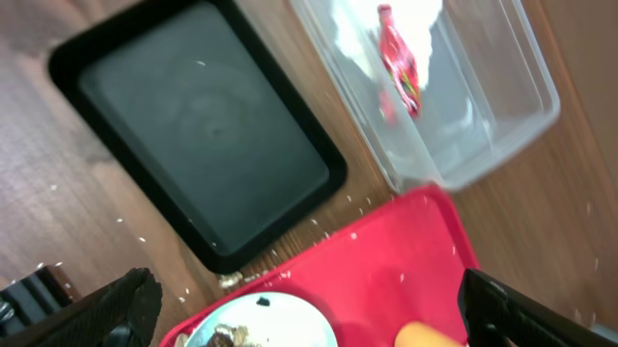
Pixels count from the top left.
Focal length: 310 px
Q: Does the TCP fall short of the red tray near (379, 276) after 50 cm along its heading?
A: nope
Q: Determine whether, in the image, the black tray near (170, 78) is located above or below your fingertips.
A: above
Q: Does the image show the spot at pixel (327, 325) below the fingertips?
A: yep
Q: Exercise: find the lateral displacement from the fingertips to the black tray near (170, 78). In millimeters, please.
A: 150 mm left
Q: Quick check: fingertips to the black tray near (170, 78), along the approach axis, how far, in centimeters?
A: about 27.7 cm
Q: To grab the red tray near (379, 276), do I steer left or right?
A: right
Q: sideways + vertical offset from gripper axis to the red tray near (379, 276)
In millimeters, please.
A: 91 mm right; 226 mm down
